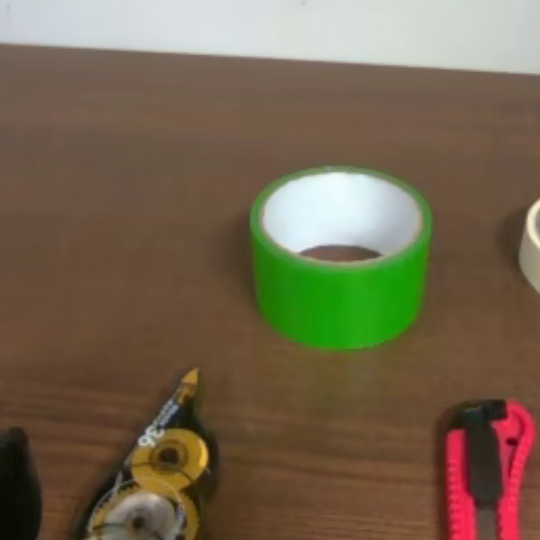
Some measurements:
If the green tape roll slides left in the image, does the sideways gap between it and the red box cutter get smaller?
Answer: No
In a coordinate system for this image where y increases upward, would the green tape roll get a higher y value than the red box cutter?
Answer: Yes
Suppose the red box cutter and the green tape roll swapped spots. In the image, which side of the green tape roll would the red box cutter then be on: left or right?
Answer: Left
